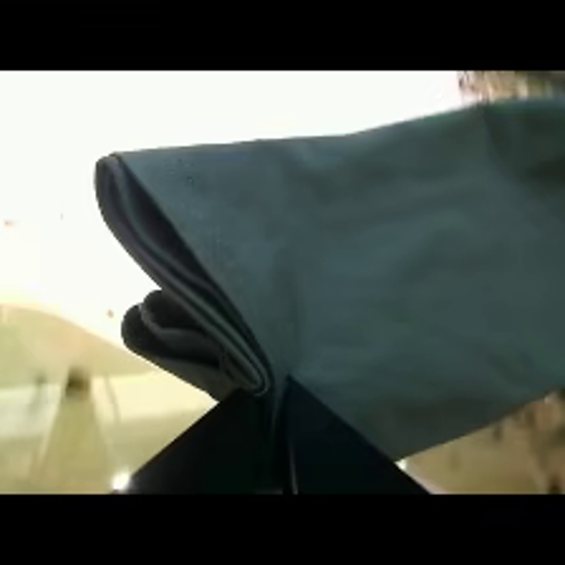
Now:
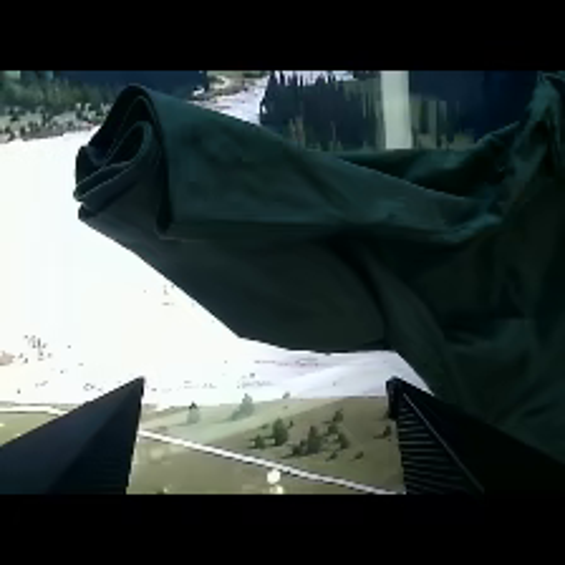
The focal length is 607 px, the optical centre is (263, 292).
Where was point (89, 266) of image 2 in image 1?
[113, 108]
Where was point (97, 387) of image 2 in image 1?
[108, 262]
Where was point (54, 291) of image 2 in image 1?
[66, 133]
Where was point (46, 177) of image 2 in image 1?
out of view
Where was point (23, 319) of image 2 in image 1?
[26, 162]
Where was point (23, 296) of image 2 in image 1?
[28, 134]
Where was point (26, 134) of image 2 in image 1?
out of view
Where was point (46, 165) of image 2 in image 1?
out of view
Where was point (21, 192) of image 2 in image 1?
out of view
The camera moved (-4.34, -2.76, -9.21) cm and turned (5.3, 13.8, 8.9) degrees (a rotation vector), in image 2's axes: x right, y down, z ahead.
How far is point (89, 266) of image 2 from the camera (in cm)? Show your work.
Match in image 1: (113, 108)
Lens distortion: small
Corrected for the turn = (113, 108) rotated by (-5.3, -13.8, -8.9) degrees = (-75, 192)
Parallax in x = -75 - 89 = -164 px
Pixels from centre = -75 - 263 = -338 px
Depth = (focal length · move right - pixels from centre · move ahead) / parallax = (607 · (-4.34) - (-338) · (-9.21)) / (-164) = (-2634.38 - 3112.98) / (-164) = -5747.36 / (-164) = 35.0 cm
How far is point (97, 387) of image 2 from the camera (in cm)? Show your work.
Match in image 1: (108, 262)
Lens distortion: small
Corrected for the turn = (108, 262) rotated by (-5.3, -13.8, -8.9) degrees = (-60, 357)
Parallax in x = -60 - 97 = -157 px
Pixels from centre = -60 - 263 = -323 px
Depth = (focal length · move right - pixels from centre · move ahead) / parallax = (607 · (-4.34) - (-323) · (-9.21)) / (-157) = (-2634.38 - 2974.83) / (-157) = -5609.21 / (-157) = 35.7 cm
